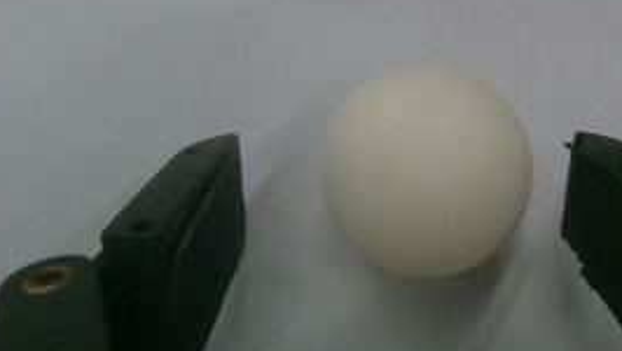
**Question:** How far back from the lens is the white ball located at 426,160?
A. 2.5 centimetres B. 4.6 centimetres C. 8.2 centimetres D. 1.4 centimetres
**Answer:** C.

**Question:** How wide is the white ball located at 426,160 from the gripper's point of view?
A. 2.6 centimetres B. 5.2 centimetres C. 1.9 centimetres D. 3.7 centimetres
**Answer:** D.

